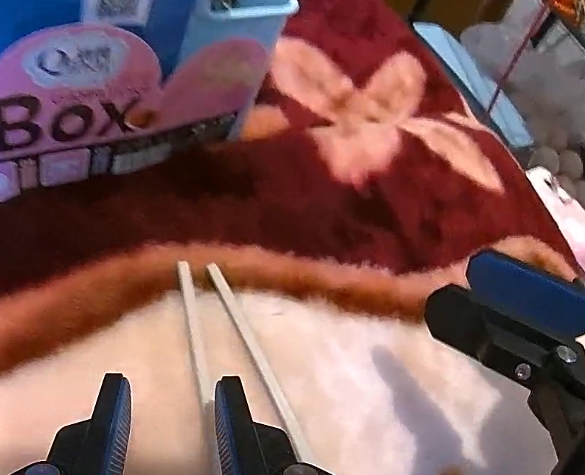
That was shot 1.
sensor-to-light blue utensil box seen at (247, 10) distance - 15 centimetres
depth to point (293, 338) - 17 centimetres
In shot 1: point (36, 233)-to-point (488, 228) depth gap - 10 centimetres
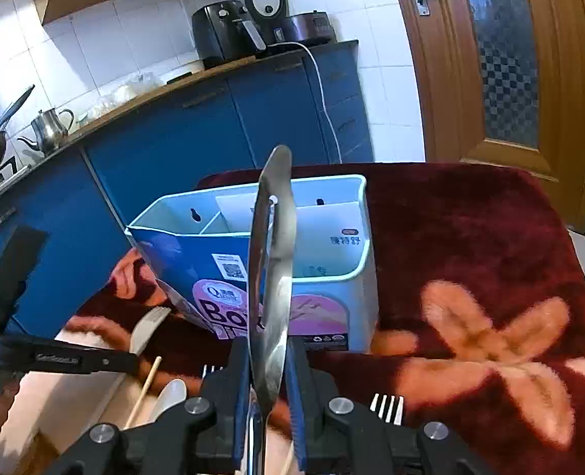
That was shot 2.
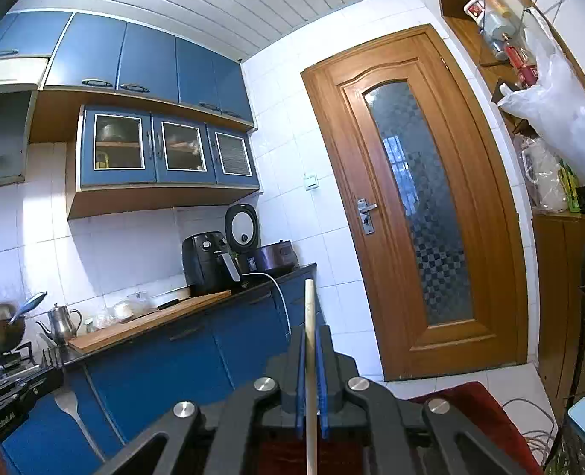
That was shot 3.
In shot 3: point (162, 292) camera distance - 122 centimetres
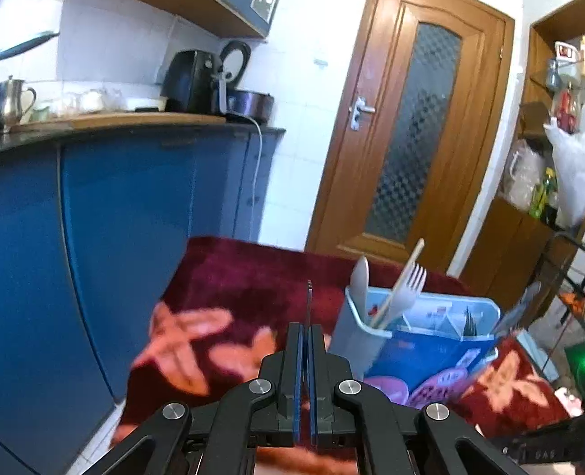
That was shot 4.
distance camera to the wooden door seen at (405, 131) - 130 centimetres
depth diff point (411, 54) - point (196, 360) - 88 centimetres
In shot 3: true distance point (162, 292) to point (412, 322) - 131 centimetres
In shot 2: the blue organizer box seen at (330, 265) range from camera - 25 centimetres
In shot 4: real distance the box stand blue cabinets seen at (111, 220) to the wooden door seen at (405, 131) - 135 centimetres
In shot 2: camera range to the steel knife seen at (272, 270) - 11 centimetres
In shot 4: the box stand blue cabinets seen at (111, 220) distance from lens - 53 centimetres
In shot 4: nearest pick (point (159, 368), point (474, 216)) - point (159, 368)
